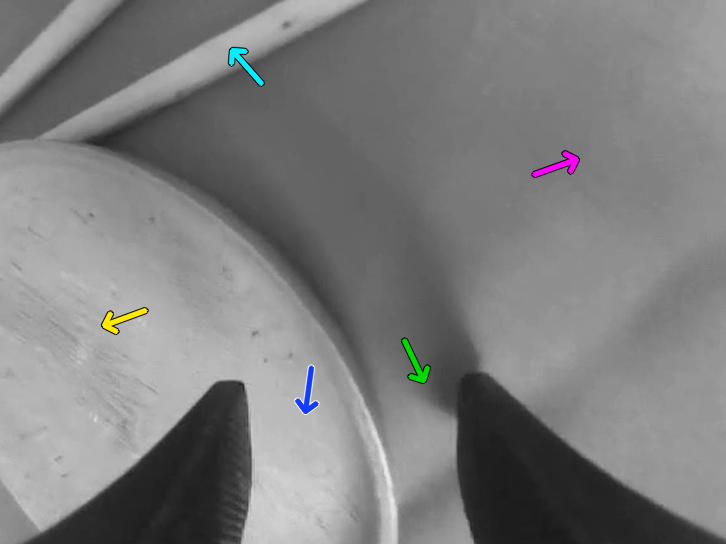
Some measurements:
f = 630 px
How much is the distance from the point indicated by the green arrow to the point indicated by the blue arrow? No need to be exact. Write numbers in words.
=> three centimetres
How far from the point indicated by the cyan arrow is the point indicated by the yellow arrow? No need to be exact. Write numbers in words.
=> eight centimetres
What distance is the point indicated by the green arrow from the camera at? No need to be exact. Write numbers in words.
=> thirteen centimetres
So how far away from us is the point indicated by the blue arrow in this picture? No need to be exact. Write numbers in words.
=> fourteen centimetres
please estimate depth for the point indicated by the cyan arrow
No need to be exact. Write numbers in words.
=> twelve centimetres
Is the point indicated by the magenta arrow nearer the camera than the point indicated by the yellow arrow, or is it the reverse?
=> the point indicated by the magenta arrow
